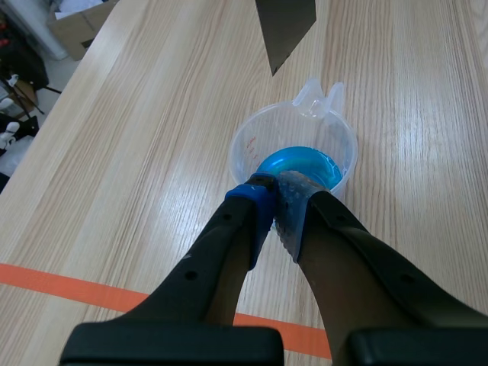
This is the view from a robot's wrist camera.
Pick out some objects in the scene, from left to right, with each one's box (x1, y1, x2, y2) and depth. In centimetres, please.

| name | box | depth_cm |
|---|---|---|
| orange tape strip | [0, 264, 331, 359] | 23.2 |
| cardboard box | [2, 80, 37, 119] | 145.8 |
| cardboard box | [47, 0, 118, 60] | 157.1 |
| clear plastic measuring cup | [229, 79, 358, 200] | 23.7 |
| blue round object | [258, 146, 342, 190] | 26.0 |

